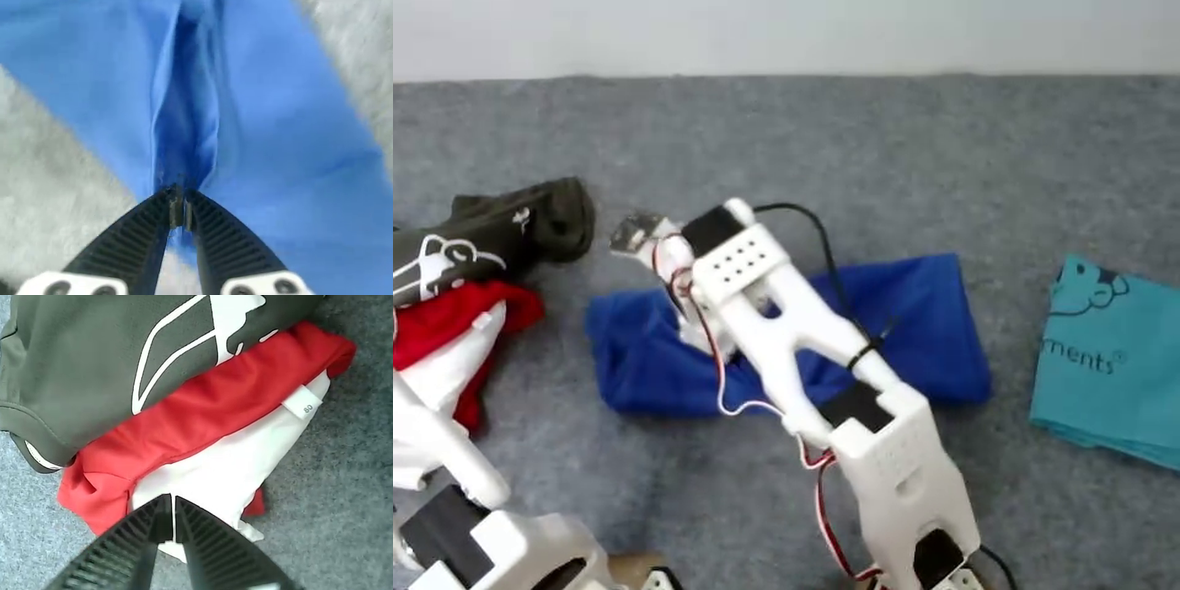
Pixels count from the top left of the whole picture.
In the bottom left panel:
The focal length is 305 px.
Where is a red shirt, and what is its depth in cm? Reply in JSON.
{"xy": [211, 416], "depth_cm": 17.8}
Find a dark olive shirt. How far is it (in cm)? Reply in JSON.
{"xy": [110, 361], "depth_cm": 16.6}
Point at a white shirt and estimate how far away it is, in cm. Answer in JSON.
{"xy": [218, 470], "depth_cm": 19.0}
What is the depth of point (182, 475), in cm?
19.5
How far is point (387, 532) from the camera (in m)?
0.21
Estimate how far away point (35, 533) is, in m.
0.28
